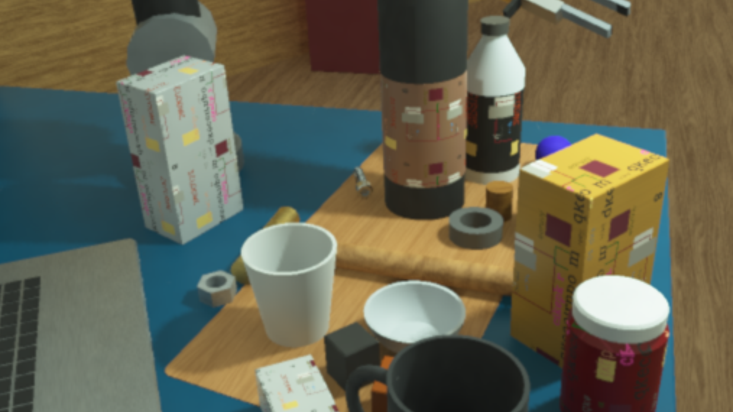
(1) What's the range from the camera to the nut at [217, 288]?
Solution: 0.731 m
(2) Which is the far one, the spot at pixel [542, 328] or the spot at pixel [175, 217]?
Solution: The spot at pixel [175, 217]
(3) If I drew a straight line from the cup at [292, 294] to the nut at [217, 288], how long would it be?
Solution: 0.119 m
(4) Give the depth of the cup at [292, 294] relative to the camera.
Solution: 0.643 m
(5) I'm wondering how far the spot at pixel [542, 328] is from the spot at pixel [220, 279].
Solution: 0.299 m
(6) Let me know how far beyond the box at [580, 232] the spot at pixel [246, 155] sits along the viewing direction.
Solution: 0.436 m
(7) What's the camera depth reading for the spot at pixel [391, 259]?
Solution: 0.753 m
